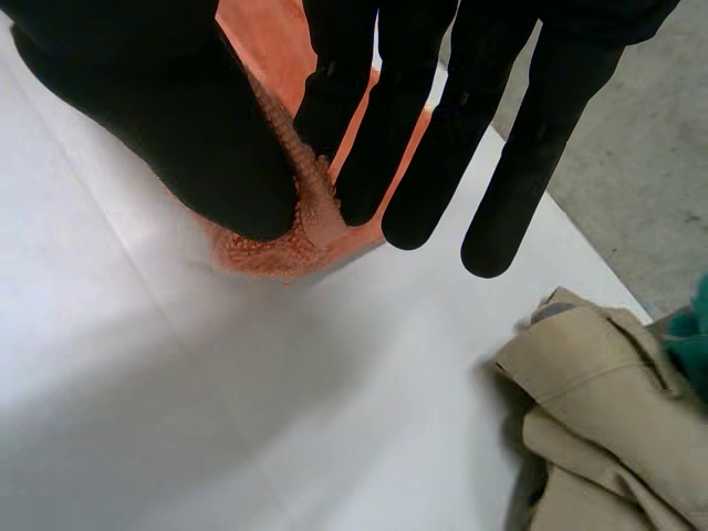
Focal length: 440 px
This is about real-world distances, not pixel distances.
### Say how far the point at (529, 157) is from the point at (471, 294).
approx. 23.5 cm

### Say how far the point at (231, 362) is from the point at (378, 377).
approx. 8.7 cm

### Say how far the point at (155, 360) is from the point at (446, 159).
approx. 15.6 cm

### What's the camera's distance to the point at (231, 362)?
approx. 21.5 cm

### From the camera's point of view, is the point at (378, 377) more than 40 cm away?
no

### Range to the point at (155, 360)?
approx. 19.9 cm

